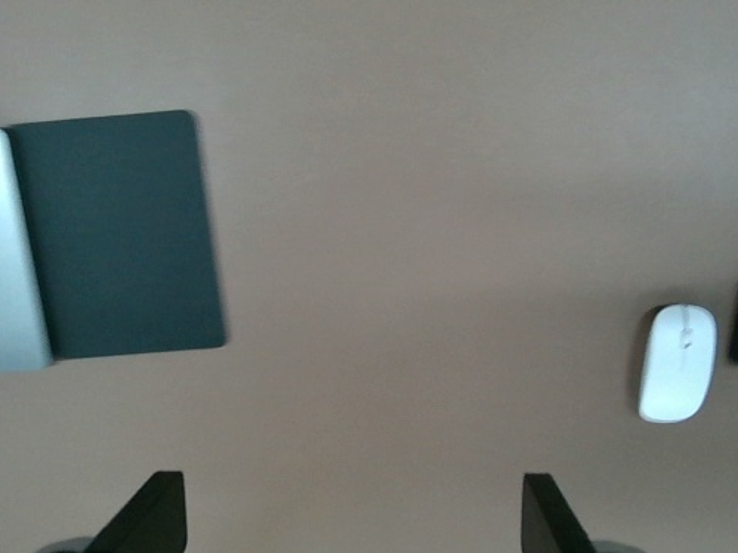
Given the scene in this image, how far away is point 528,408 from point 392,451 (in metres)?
0.135

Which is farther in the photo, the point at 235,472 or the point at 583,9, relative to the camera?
the point at 235,472

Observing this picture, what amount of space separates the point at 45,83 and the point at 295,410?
349 millimetres

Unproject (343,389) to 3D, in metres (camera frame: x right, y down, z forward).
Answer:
(-0.023, 0.105, 0.531)

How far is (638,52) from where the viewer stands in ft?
1.529

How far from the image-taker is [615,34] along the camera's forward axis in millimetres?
463

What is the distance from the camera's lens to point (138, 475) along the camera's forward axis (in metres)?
0.552

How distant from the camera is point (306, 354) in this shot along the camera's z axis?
52.4cm

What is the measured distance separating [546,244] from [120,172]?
370mm

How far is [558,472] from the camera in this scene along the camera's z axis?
0.548 metres

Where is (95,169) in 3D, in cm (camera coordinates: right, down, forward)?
(-23.0, -9.0, 48.9)

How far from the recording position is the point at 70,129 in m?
0.483

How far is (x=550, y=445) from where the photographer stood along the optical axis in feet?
1.777

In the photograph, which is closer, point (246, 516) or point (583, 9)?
point (583, 9)

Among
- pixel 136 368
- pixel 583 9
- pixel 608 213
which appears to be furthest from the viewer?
pixel 136 368

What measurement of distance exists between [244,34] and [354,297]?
235 mm

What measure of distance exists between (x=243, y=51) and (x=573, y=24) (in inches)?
10.59

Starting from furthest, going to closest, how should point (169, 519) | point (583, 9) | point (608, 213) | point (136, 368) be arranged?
point (136, 368) > point (608, 213) > point (583, 9) > point (169, 519)

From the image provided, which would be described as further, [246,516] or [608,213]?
[246,516]

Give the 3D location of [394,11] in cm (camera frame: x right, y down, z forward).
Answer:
(2.0, -21.3, 46.2)

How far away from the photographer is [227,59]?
472mm

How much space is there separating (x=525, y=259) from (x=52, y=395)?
45.0cm

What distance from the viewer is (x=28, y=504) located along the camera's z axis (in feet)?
1.834
